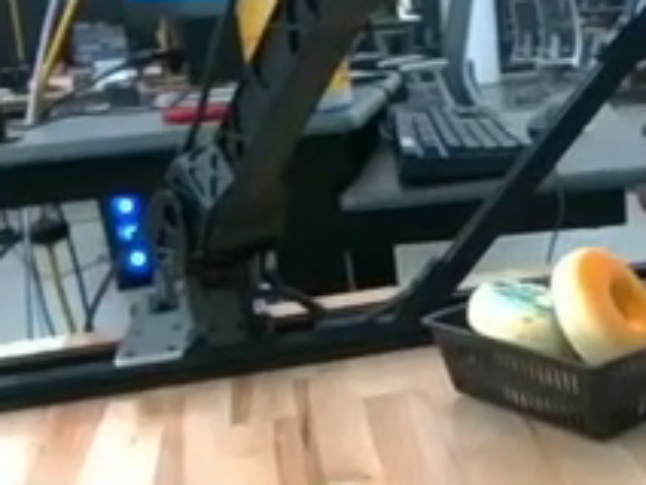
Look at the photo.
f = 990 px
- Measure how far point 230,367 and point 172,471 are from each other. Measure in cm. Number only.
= 15.8
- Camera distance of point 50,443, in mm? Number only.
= 661
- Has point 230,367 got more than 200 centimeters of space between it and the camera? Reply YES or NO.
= NO.
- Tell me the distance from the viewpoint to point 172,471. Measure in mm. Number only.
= 588
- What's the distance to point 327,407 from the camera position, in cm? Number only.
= 64.9
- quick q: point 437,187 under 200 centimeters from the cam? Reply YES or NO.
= YES.
